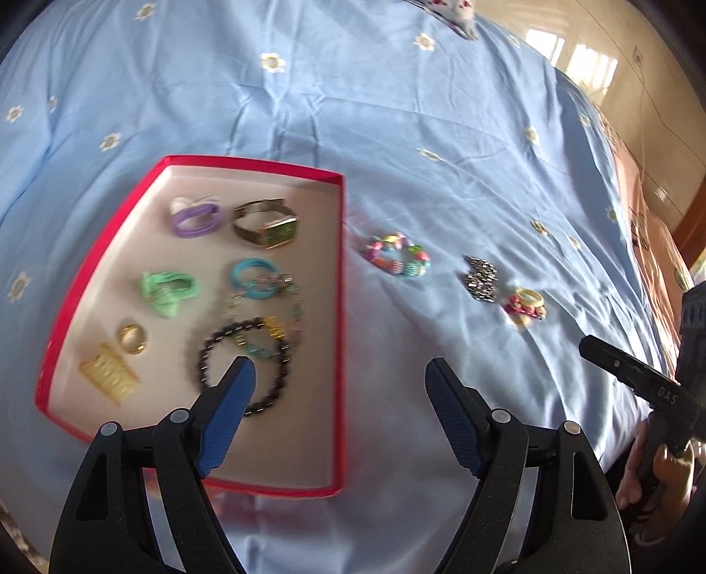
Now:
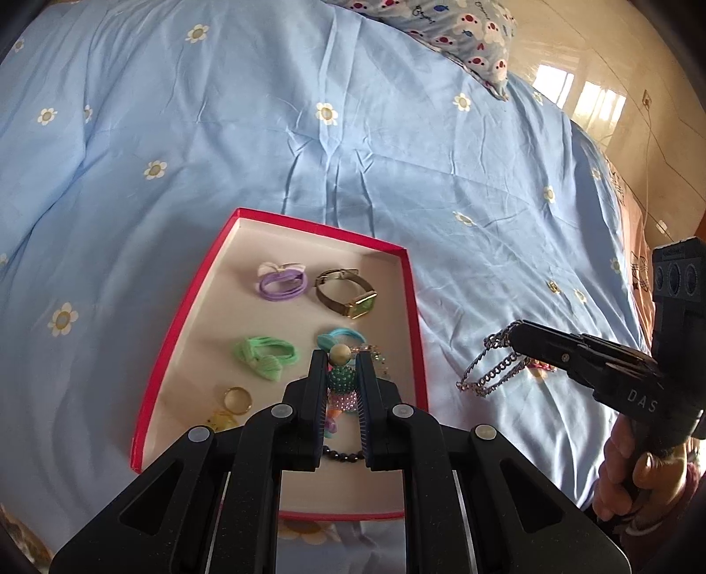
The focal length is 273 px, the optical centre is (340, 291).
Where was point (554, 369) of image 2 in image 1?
[542, 316]
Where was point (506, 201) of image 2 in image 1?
[481, 140]
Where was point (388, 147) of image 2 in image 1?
[342, 89]
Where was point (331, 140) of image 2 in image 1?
[278, 87]
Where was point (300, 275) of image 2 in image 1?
[215, 208]
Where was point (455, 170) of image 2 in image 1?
[419, 108]
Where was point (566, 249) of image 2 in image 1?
[555, 193]
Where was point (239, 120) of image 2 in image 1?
[186, 82]
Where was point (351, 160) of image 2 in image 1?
[300, 105]
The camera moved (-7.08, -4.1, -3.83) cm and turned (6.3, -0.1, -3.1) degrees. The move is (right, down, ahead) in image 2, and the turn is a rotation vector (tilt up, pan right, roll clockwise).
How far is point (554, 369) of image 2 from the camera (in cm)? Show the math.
Match in image 1: (542, 316)
Lens distortion: too large to triangulate
Estimated depth: about 27.6 cm
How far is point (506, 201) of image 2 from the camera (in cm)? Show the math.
Match in image 1: (481, 140)
Lens distortion: too large to triangulate
Estimated depth: about 51.6 cm
